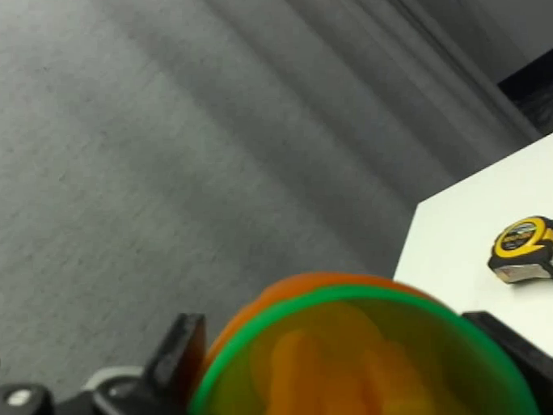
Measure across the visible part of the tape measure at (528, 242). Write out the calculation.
Real span: about 7.3 cm
Edges: (527, 218), (532, 280)
Span in pixels = sqrt((532 - 527)^2 + (280 - 218)^2) = 62 px
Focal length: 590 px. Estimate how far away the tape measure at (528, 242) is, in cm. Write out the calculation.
Depth = focal length * real span / span in pixels = 590 * 7.3 / 62 = 69.5 cm
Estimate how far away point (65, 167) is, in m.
1.22
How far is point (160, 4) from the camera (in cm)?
153.2
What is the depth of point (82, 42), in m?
1.36
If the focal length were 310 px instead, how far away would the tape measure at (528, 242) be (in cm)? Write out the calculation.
Depth = focal length * real span / span in pixels = 310 * 7.3 / 62 = 36.5 cm
